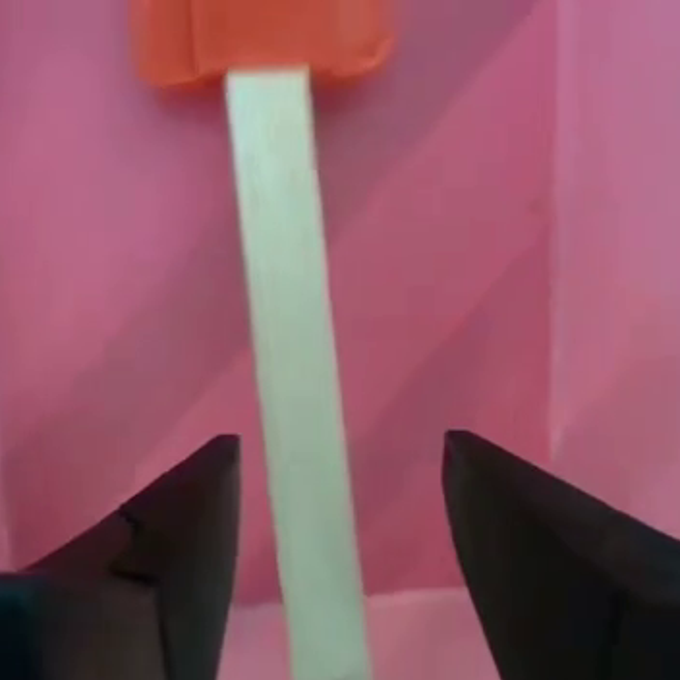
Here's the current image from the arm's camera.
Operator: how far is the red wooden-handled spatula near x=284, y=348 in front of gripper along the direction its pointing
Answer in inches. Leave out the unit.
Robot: 1.1
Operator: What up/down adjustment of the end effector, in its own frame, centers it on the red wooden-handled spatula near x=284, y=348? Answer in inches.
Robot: up by 0.4
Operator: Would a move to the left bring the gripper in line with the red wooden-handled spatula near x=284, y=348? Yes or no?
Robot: yes
